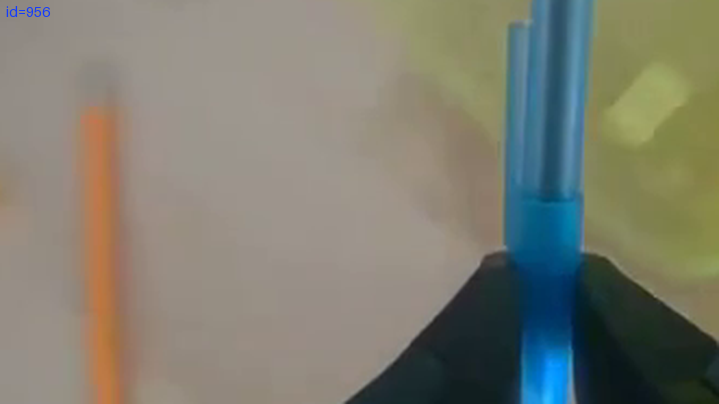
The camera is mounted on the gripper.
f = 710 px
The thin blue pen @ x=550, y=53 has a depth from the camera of 87 mm.
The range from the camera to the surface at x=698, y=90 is 196 mm.
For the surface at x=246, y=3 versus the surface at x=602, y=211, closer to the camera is the surface at x=602, y=211.
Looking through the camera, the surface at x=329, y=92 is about 228 mm away.
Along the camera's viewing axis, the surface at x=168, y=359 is 229 mm out.
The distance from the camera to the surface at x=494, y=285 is 92 mm.
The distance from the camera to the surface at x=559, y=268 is 93 mm.
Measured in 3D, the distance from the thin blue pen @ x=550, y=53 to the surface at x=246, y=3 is 171 mm.
